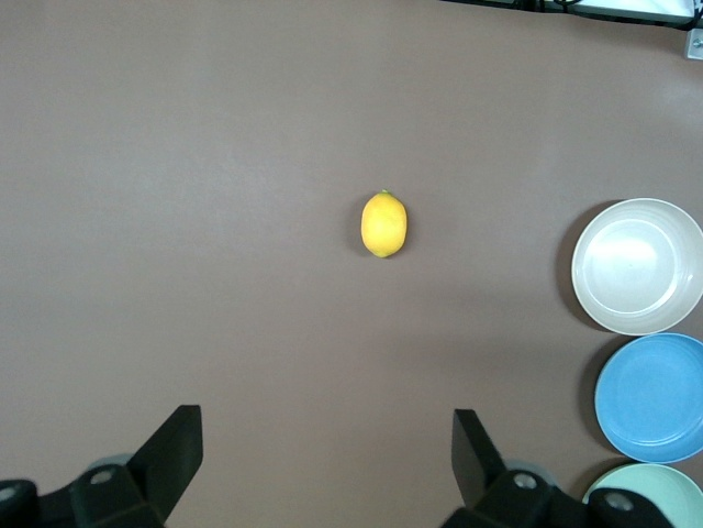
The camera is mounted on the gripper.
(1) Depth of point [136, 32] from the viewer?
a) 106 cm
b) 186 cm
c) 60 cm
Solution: c
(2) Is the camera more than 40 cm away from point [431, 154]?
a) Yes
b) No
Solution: a
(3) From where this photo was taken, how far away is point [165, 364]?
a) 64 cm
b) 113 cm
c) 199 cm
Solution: a
